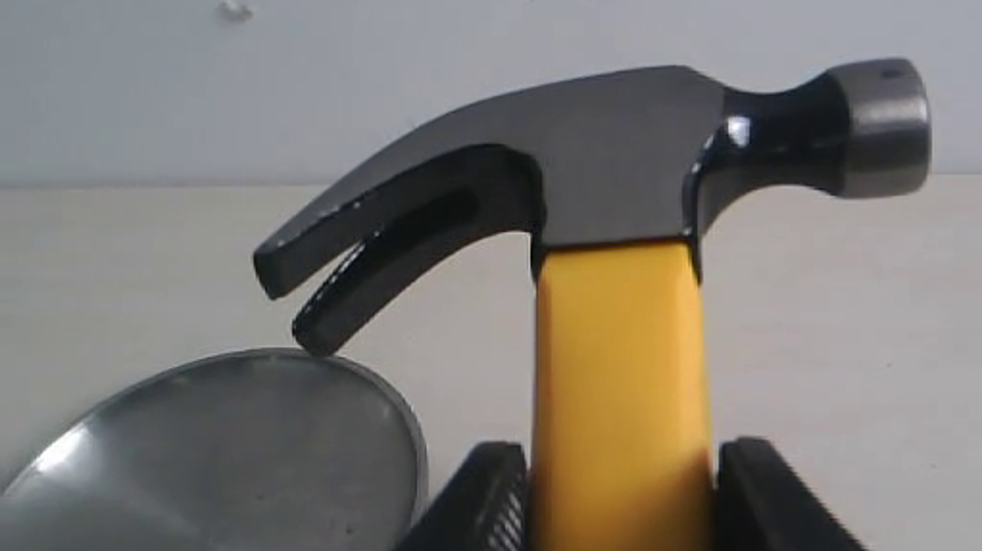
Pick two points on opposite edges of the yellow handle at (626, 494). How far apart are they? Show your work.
Real span ≈ 1.8 cm
Edges: (533, 498), (710, 491)
Apparent span = √((710 - 533)² + (498 - 491)²) = 177 px
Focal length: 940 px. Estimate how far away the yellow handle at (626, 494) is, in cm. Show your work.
Distance from the camera = focal length · real span / apparent span = 940 · 1.8 / 177 = 9.6 cm
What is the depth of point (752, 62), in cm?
54.9
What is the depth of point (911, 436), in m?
0.427
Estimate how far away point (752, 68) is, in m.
0.552
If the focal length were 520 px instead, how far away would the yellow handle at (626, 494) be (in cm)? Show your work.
Distance from the camera = focal length · real span / apparent span = 520 · 1.8 / 177 = 5.3 cm
